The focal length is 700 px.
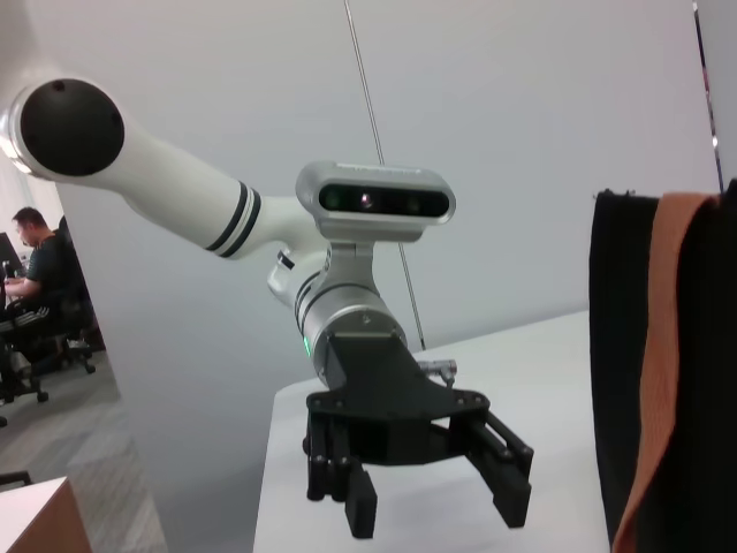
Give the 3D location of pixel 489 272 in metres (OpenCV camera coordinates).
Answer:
(0.141, -0.007, 0.862)

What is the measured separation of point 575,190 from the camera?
85.1cm

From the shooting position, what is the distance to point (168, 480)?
0.889 metres

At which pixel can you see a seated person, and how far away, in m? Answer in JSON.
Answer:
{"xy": [40, 278], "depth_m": 4.202}

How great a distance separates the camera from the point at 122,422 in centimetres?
323.9

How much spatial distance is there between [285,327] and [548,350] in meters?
0.319

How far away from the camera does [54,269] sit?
13.816ft

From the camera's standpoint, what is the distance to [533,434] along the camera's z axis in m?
0.573

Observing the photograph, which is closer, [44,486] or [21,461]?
[44,486]

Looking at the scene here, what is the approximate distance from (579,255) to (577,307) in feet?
0.217

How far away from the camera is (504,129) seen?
32.66 inches

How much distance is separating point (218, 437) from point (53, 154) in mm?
537

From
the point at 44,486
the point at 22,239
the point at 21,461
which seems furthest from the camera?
the point at 22,239

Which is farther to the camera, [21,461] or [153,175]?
[21,461]

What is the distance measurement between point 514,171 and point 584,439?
38.8 centimetres

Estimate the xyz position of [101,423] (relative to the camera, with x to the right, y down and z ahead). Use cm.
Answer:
(-128.1, 67.8, 328.6)

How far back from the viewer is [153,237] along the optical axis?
0.828m

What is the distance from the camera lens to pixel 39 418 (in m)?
3.593
